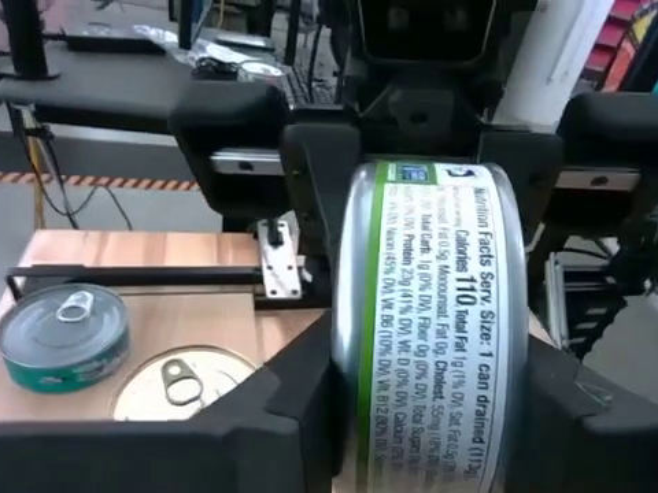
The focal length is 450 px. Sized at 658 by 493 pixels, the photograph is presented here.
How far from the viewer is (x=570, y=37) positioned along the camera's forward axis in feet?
13.022

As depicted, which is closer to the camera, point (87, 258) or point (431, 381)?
point (431, 381)

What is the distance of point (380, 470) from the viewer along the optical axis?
0.259 feet

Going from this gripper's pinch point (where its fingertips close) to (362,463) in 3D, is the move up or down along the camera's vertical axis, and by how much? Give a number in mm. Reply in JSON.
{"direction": "down", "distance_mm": 19}

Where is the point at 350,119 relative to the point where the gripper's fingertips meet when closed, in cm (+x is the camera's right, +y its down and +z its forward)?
(-1.2, -6.8, 5.9)

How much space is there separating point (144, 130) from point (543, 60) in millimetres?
4396

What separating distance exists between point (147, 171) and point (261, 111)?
2.495 metres

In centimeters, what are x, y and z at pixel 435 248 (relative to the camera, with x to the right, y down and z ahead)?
(1.9, 0.0, 8.0)

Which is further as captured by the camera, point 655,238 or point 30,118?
point 30,118

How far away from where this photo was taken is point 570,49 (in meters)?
4.019

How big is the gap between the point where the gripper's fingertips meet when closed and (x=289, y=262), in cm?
58.1

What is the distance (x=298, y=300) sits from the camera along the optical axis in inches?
25.14

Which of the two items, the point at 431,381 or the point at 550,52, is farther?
the point at 550,52

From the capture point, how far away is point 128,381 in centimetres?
36.1

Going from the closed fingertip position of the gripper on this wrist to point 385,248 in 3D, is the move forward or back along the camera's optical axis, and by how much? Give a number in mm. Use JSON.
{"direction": "back", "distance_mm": 28}

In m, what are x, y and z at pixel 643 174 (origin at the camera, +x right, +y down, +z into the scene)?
(0.116, -0.027, 0.153)

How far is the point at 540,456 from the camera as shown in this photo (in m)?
0.065

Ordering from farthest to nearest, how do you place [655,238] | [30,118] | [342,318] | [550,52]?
[550,52] > [30,118] > [655,238] > [342,318]

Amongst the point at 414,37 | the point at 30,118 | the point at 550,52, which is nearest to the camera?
the point at 414,37

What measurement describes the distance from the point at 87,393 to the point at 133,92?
0.636m

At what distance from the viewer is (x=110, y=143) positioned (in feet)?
8.725

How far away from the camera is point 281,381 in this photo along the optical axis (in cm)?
6.9

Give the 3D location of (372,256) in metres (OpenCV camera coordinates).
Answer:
(0.008, 0.002, 0.080)

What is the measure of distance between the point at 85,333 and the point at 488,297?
353 mm

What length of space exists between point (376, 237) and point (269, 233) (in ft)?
2.141

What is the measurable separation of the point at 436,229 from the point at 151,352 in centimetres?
35.9

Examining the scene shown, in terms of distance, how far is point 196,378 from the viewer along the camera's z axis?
0.369 metres
